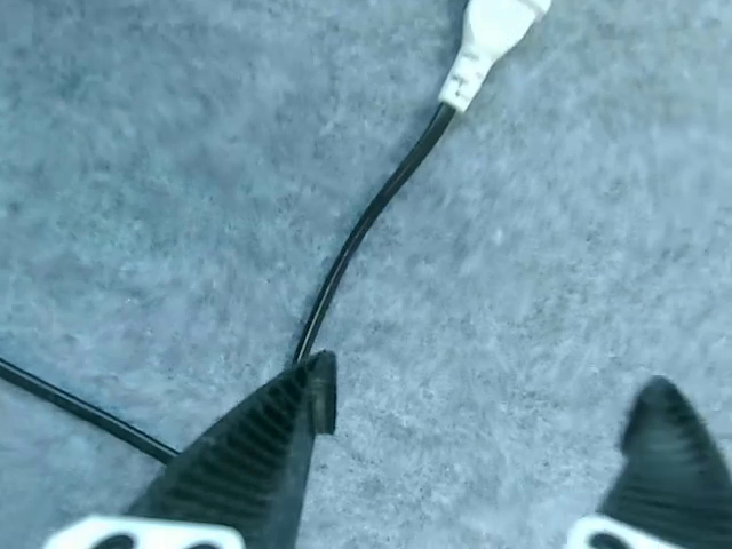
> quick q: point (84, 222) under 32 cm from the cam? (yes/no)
yes
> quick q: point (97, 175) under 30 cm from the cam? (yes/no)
yes
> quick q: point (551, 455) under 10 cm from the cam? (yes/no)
no
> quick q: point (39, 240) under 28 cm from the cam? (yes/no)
yes
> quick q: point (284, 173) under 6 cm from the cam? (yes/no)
no
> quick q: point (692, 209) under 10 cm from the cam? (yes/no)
no
